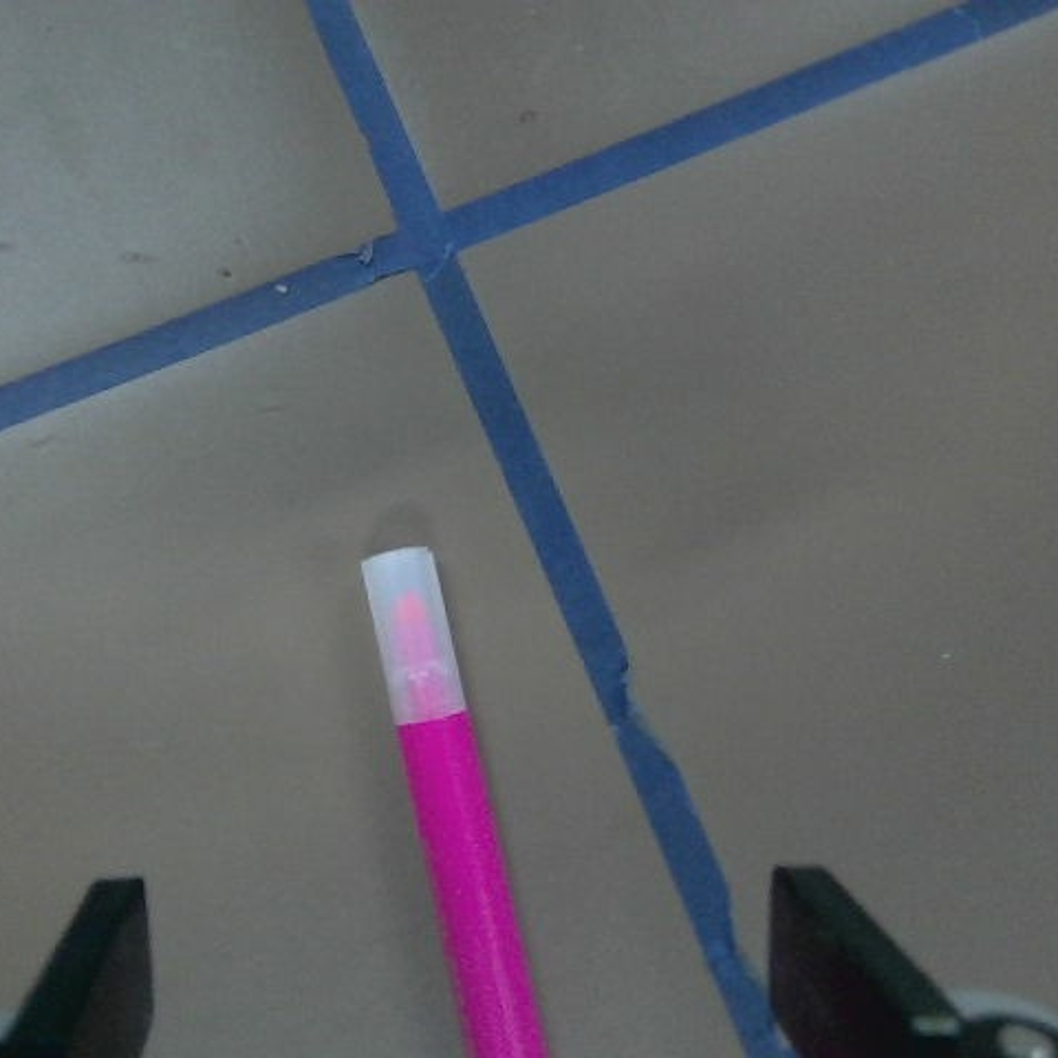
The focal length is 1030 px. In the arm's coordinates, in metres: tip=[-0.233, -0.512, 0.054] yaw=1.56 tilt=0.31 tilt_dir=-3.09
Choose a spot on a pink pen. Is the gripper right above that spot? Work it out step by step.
Pink pen: pixel (483, 942)
Where the gripper would land: (442, 863)
Gap right in the image ~ 0.007 m
Gap up in the image ~ -0.016 m
Image right, in the arm's axes = (cos(yaw), sin(yaw)) = (cos(1.56), sin(1.56)) = (0.011, 1.000)
Image up, in the arm's axes = (-sin(yaw), cos(yaw)) = (-1.000, 0.011)
Move = gap right * image right + gap up * image up = 0.007 * (0.011, 1.000) + (-0.016) * (-1.000, 0.011) = (0.016, 0.007) m
Target = tip + move = (-0.233, -0.512) + (0.016, 0.007) = (-0.217, -0.505) m
Length of the move = sqrt(0.016**2 + 0.007**2) = 0.017 m
Lined up (within 0.02 m)? 0.017 < 0.02, so yes
